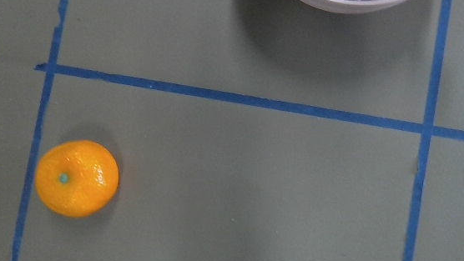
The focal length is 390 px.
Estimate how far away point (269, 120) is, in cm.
40.1
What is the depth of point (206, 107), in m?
0.41
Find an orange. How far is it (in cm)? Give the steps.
Pixel: (78, 174)
Endpoints: (76, 141), (76, 216)
Apparent size = 216 - 141 = 75 px
Real size ≈ 7.1 cm
Distance from the camera = focal length · real size / apparent size = 390 · 7.1 / 75 = 36.9 cm
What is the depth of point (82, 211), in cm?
36.3
